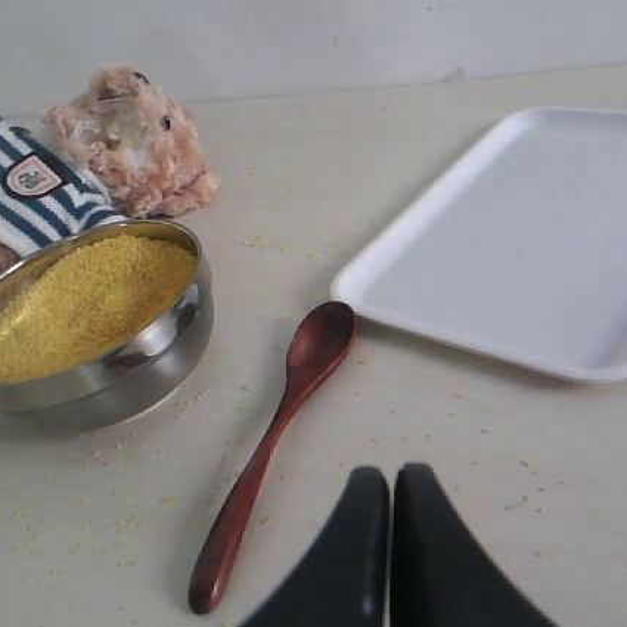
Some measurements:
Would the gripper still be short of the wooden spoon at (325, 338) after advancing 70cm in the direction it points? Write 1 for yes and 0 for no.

0

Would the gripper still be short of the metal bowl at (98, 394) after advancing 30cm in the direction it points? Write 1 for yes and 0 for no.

0

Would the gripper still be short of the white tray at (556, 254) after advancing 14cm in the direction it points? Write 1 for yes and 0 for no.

1

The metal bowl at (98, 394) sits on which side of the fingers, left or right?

Left.

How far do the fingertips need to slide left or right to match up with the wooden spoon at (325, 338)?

Left by 3.6cm.

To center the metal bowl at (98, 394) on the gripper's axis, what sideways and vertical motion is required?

Left by 14.1cm / down by 8.4cm.

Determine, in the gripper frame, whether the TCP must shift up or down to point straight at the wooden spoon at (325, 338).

Down.

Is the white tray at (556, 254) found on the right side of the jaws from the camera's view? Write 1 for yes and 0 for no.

1

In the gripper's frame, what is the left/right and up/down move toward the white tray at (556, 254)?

Right by 10.0cm / down by 4.1cm.

